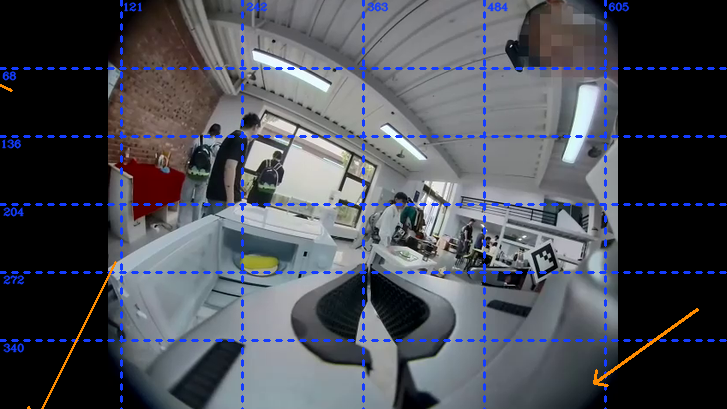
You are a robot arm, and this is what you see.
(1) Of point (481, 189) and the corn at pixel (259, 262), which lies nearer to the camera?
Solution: Of the two, point (481, 189) and the corn at pixel (259, 262), the one nearest the camera is the corn at pixel (259, 262).
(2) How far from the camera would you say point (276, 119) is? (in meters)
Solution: From the viewpoint of this photo, point (276, 119) is 2.69 m away.
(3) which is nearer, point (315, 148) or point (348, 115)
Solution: The nearer to the camera, of point (315, 148) and point (348, 115), is point (348, 115).
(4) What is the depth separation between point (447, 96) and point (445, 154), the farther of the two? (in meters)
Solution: Relative to the camera, point (445, 154) is deeper than point (447, 96) by 1.23 m.
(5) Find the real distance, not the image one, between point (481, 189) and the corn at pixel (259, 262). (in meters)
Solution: The estimated distance from the corn at pixel (259, 262) to point (481, 189) is 7.87 m.
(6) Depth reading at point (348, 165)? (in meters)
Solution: Point (348, 165) sits 3.83 m from the camera.
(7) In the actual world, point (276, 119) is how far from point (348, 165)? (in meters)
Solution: Point (276, 119) and point (348, 165) are 2.35 m apart.
